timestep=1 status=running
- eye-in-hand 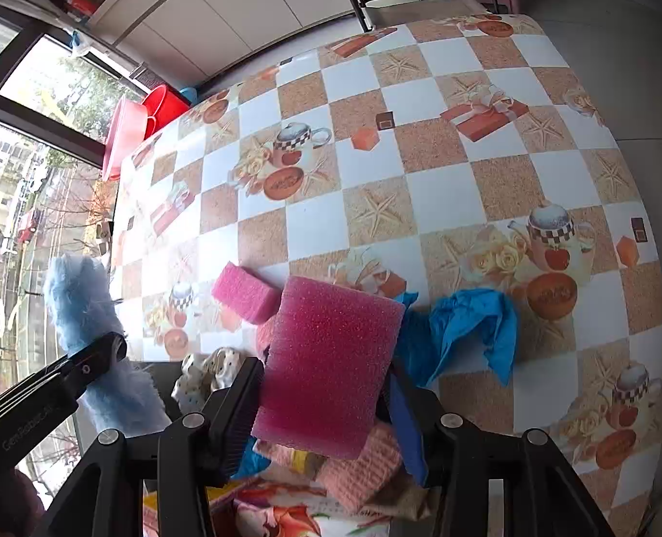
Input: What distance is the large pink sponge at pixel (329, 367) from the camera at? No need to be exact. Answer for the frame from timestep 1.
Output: 11cm
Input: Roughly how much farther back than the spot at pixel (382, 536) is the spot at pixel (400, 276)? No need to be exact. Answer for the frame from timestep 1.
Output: 10cm
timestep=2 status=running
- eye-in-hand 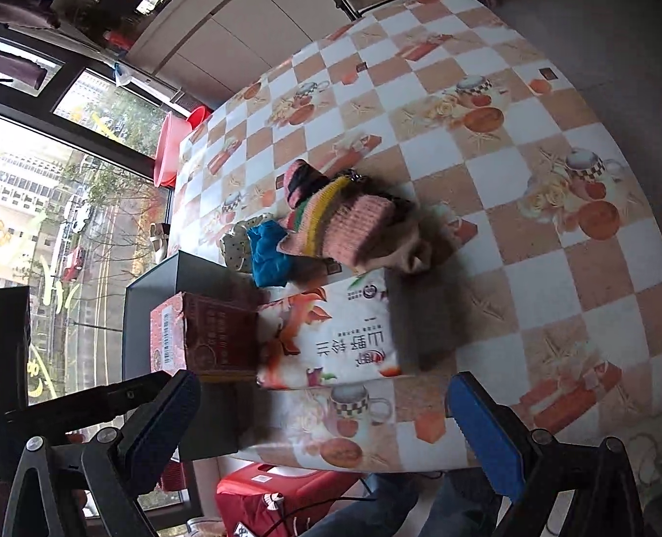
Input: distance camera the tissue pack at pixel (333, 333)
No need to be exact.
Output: 25cm
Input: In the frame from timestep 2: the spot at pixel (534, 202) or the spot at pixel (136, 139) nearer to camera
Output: the spot at pixel (534, 202)
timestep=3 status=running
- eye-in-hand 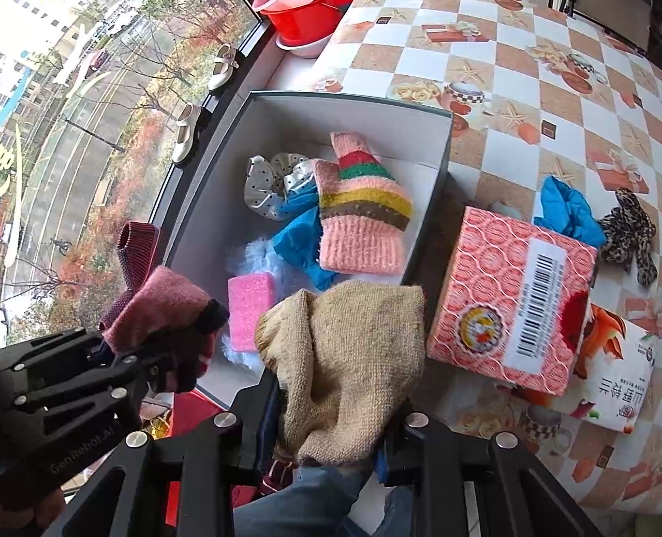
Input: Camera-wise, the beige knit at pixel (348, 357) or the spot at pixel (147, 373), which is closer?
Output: the beige knit at pixel (348, 357)
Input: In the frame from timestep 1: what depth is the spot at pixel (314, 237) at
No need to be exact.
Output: 30cm
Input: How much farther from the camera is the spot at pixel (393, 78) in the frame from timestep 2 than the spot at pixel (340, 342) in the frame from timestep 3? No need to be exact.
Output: 29cm
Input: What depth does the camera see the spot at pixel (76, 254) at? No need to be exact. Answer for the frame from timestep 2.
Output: 103cm
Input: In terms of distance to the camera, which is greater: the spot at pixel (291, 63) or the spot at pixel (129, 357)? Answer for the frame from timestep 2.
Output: the spot at pixel (291, 63)
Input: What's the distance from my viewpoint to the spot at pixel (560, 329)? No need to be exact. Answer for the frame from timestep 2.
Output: 20cm
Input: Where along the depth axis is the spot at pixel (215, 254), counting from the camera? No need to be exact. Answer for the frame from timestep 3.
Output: 30cm
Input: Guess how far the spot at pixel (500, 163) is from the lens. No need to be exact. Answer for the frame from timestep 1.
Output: 24cm
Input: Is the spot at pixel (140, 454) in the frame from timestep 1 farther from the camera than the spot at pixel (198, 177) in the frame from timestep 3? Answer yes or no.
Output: no
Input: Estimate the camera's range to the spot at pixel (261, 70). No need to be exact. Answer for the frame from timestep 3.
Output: 109cm
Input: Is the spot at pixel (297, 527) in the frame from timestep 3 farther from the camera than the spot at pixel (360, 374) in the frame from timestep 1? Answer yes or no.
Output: yes
